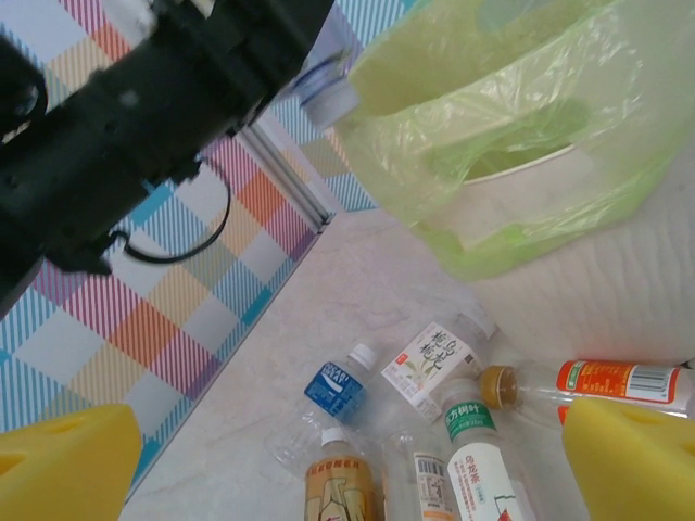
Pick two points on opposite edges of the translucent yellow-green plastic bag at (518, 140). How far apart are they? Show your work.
Real span ≈ 18.3 cm
Endpoints: (341, 140), (683, 140)
Apparent span = 683 - 341 = 342 px
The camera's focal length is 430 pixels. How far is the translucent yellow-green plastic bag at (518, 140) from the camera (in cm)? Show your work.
Distance from the camera = focal length · real span / apparent span = 430 · 18.3 / 342 = 23.0 cm
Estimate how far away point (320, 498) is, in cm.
37.4
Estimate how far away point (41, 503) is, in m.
0.065
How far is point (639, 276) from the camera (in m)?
0.276
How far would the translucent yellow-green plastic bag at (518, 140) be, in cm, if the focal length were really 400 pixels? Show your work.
Distance from the camera = focal length · real span / apparent span = 400 · 18.3 / 342 = 21.4 cm
